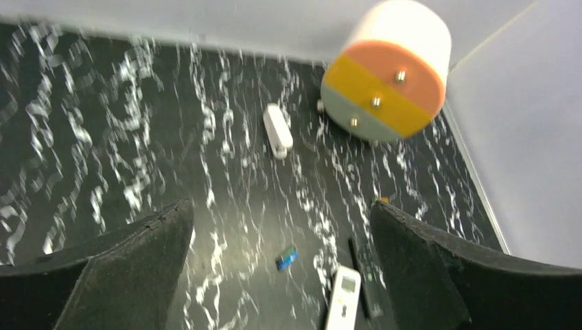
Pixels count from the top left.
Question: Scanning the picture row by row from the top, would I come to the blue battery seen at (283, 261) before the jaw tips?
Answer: No.

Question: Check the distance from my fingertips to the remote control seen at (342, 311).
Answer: Around 44.5 centimeters to the remote control seen at (342, 311).

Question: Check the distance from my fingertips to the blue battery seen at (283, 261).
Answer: Around 40.8 centimeters to the blue battery seen at (283, 261).

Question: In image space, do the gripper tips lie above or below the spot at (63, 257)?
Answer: The gripper tips appear above the spot at (63, 257) in the camera image.

